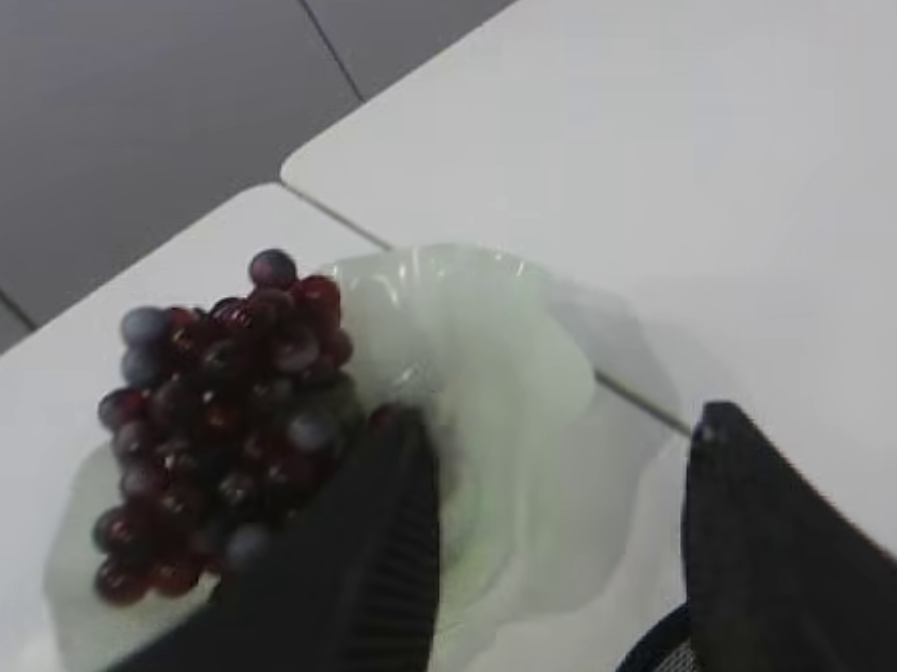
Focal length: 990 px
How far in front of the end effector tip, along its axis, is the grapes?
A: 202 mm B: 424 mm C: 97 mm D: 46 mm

A

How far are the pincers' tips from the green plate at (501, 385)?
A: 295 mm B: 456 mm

A

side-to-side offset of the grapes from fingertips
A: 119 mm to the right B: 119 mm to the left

B

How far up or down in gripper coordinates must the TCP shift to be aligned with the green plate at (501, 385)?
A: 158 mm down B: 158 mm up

A

